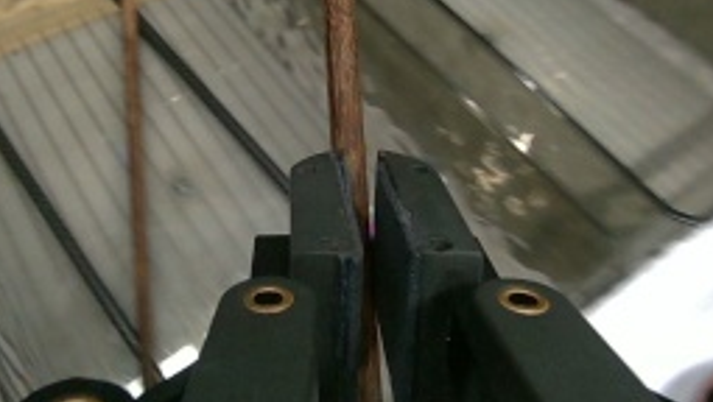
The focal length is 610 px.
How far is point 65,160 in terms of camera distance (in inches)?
9.72

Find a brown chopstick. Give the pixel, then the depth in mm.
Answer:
(336, 26), 116 mm

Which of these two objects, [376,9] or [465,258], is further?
[376,9]

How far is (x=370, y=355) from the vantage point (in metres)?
0.090

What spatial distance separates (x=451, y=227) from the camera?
0.283 ft

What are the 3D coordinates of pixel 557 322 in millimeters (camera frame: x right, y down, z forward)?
(22, 13, 70)

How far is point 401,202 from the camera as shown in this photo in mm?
92

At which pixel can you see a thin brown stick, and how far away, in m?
[345,110], 0.109 m

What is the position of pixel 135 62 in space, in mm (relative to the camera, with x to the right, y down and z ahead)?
(-104, -65, 275)

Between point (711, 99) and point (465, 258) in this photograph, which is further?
point (711, 99)

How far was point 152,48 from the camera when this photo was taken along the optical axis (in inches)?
11.11

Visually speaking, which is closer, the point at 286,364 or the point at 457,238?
the point at 286,364

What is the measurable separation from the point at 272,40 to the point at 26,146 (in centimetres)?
12.1

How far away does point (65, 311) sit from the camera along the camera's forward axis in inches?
8.49

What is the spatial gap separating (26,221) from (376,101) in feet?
0.486

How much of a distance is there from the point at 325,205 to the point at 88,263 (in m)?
0.167

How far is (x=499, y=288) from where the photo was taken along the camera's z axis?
0.076 meters

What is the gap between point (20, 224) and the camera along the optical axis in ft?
0.753

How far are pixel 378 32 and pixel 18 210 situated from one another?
0.521ft
